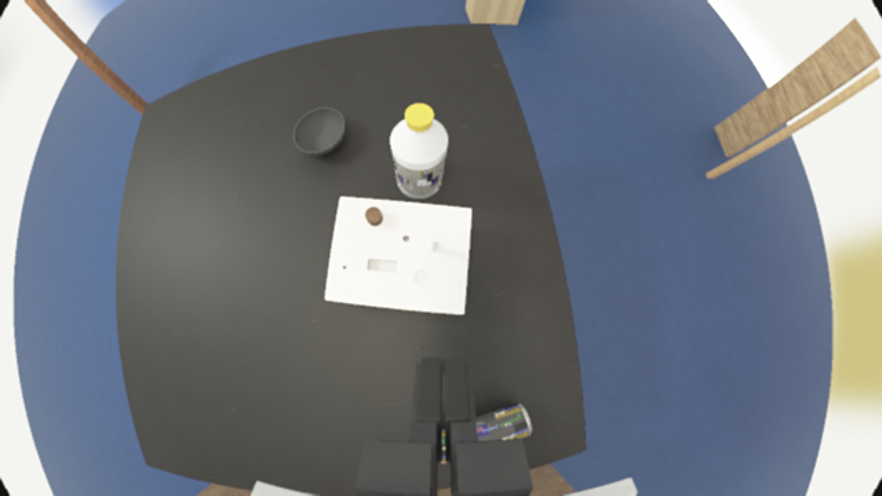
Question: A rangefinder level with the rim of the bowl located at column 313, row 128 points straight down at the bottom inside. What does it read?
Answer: 3.2 centimetres

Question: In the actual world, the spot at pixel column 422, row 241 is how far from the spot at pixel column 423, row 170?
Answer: 8.8 centimetres

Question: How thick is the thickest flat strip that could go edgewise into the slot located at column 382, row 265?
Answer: 1.5 centimetres

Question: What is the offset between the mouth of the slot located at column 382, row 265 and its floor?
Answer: 1.1 centimetres

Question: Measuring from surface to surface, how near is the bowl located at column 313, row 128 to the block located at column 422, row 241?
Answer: 10.5 centimetres

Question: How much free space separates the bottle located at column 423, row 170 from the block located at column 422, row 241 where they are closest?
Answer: 3.4 centimetres

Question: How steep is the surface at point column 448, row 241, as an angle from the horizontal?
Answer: 0 deg

